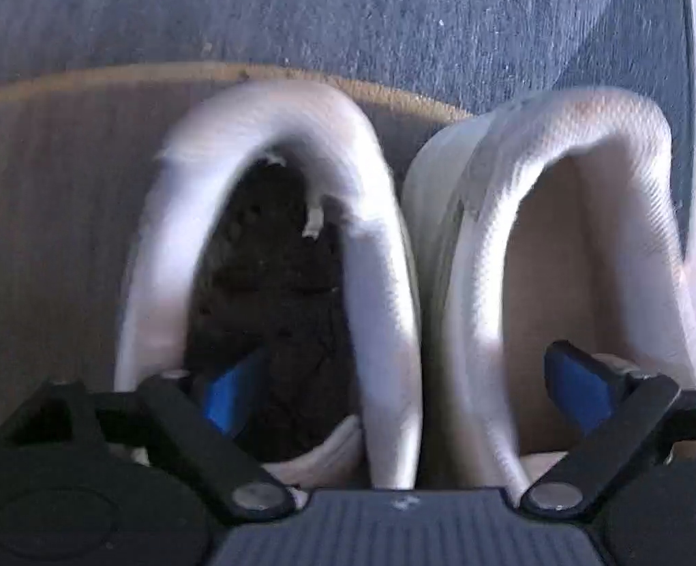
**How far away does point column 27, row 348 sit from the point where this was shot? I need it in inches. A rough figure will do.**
8 inches

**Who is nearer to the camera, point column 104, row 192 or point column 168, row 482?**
Point column 168, row 482

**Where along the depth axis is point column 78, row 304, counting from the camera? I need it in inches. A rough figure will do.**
8 inches

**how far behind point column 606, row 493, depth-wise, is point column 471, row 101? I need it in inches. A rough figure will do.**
6 inches

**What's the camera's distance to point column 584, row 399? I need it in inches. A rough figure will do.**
4 inches

